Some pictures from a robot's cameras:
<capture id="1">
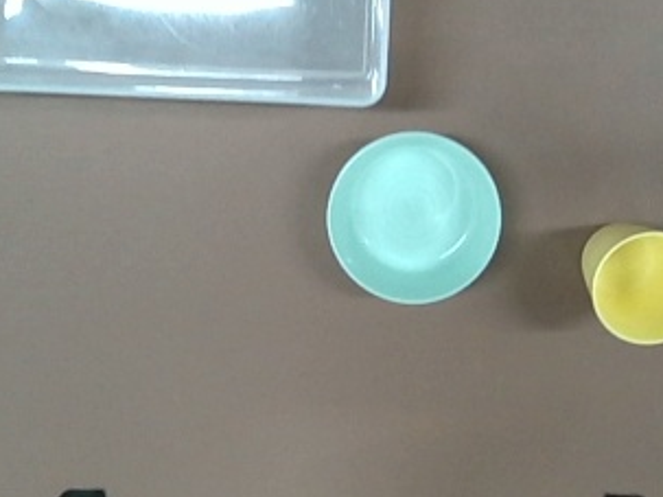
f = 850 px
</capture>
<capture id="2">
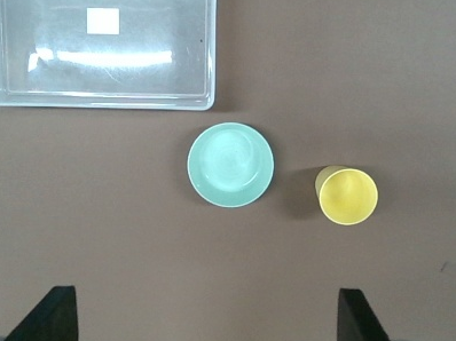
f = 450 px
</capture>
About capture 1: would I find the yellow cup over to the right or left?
right

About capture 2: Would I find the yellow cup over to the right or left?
right

